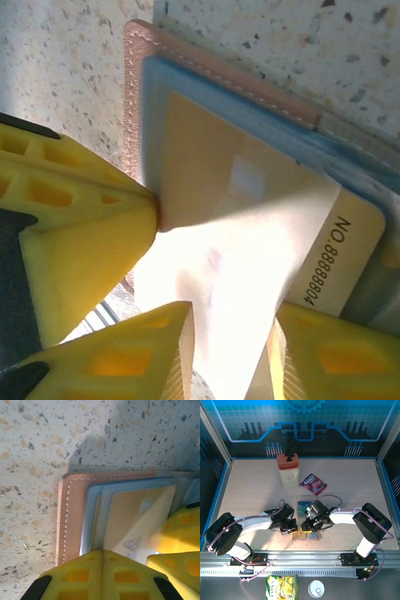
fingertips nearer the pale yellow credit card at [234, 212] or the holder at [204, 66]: pale yellow credit card
